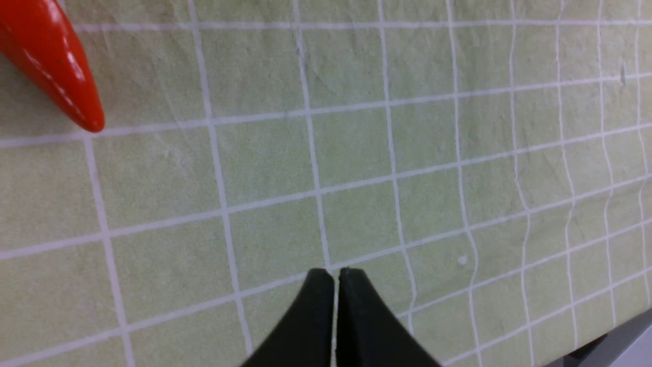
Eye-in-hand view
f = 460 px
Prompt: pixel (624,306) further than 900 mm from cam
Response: no

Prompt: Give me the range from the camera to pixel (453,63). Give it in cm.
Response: Maybe 26.4 cm.

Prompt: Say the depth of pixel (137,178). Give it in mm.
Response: It's about 187 mm away.

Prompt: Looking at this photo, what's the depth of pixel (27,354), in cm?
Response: The camera is 17.2 cm from pixel (27,354).

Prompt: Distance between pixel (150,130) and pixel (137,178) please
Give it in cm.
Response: About 2.0 cm, straight-line.

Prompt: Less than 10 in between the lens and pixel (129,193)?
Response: yes

